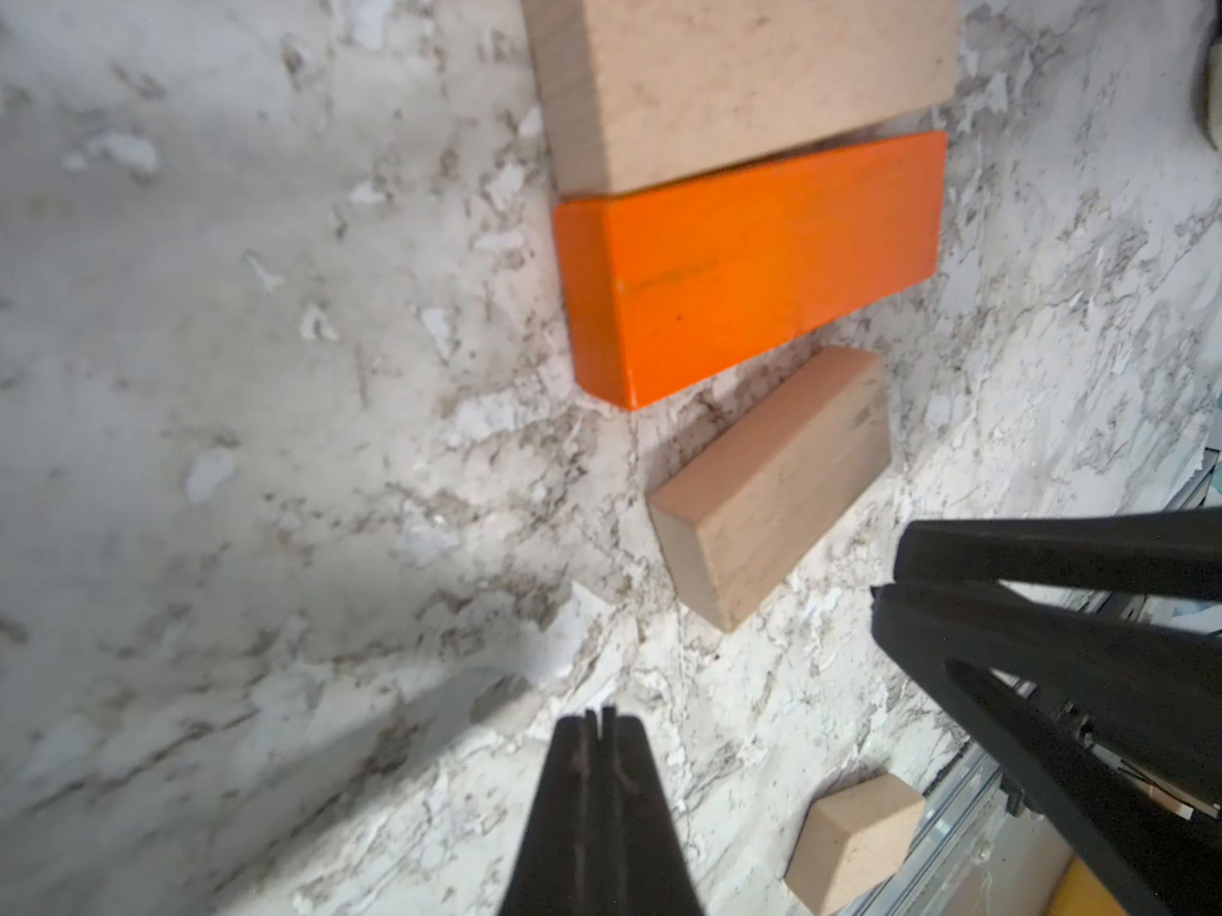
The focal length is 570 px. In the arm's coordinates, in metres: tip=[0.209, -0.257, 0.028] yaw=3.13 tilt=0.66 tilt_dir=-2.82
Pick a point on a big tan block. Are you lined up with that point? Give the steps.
Big tan block: pixel (729, 33)
Where the gripper would land if lowered straight down: (537, 685)
Gap right in the image ≈ 0.023 m
Gap up in the image ≈ 0.100 m
Image right, in the arm's axes = (cos(yaw), sin(yaw)) = (cos(3.13), sin(3.13)) = (-1.000, 0.012)
Image up, in the arm's axes = (-sin(yaw), cos(yaw)) = (-0.012, -1.000)
Move = gap right × image right + gap up × image up = 0.023 × (-1.000, 0.012) + 0.100 × (-0.012, -1.000) = (-0.024, -0.100) m
New position = tip + move = (0.209, -0.257) + (-0.024, -0.100) = (0.185, -0.357) m
Length of the move = √((-0.024)² + (-0.100)²) = 0.103 m
Lined up (within 0.02 m)? 0.103 ≥ 0.02, so no
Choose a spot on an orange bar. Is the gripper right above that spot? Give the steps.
Orange bar: pixel (717, 264)
Where the gripper would land if lowered straight down: (537, 685)
Gap right in the image ≈ 0.024 m
Gap up in the image ≈ 0.071 m
Image right, in the arm's axes = (cos(yaw), sin(yaw)) = (cos(3.13), sin(3.13)) = (-1.000, 0.012)
Image up, in the arm's axes = (-sin(yaw), cos(yaw)) = (-0.012, -1.000)
Move = gap right × image right + gap up × image up = 0.024 × (-1.000, 0.012) + 0.071 × (-0.012, -1.000) = (-0.025, -0.071) m
New position = tip + move = (0.209, -0.257) + (-0.025, -0.071) = (0.184, -0.328) m
Length of the move = √((-0.025)² + (-0.071)²) = 0.075 m
Lined up (within 0.02 m)? 0.075 ≥ 0.02, so no
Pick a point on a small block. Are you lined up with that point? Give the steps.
Small block: pixel (757, 498)
Where the gripper would land if lowered straight down: (537, 685)
Gap right in the image ≈ 0.039 m
Gap up in the image ≈ 0.030 m
Image right, in the arm's axes = (cos(yaw), sin(yaw)) = (cos(3.13), sin(3.13)) = (-1.000, 0.012)
Image up, in the arm's axes = (-sin(yaw), cos(yaw)) = (-0.012, -1.000)
Move = gap right × image right + gap up × image up = 0.039 × (-1.000, 0.012) + 0.030 × (-0.012, -1.000) = (-0.039, -0.030) m
New position = tip + move = (0.209, -0.257) + (-0.039, -0.030) = (0.170, -0.287) m
Length of the move = √((-0.039)² + (-0.030)²) = 0.049 m
Lined up (within 0.02 m)? 0.049 ≥ 0.02, so no
